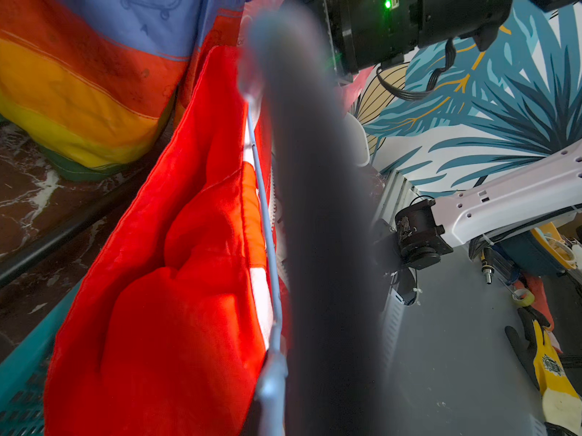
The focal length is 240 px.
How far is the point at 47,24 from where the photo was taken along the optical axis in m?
0.161

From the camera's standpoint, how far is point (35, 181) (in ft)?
0.949

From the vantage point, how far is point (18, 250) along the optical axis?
0.254 m

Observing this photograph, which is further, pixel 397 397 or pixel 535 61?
pixel 535 61

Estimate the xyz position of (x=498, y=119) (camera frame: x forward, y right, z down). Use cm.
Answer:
(54.8, 45.0, -20.1)

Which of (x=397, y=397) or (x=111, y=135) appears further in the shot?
(x=397, y=397)

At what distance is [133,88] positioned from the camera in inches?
7.58

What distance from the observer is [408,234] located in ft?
1.345

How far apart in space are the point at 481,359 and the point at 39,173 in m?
0.813

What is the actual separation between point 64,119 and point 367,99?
62.9 centimetres

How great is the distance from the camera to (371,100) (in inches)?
25.30

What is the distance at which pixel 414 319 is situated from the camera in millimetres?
489

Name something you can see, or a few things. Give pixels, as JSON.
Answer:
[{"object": "pale blue hanger wire", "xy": [265, 211]}]

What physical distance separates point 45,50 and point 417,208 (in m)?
0.471

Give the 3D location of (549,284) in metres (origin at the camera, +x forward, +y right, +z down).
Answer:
(0.803, 0.815, 0.196)

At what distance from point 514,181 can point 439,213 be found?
9.3cm

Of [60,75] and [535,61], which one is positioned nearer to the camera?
[60,75]

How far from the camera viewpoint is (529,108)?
1.684 ft
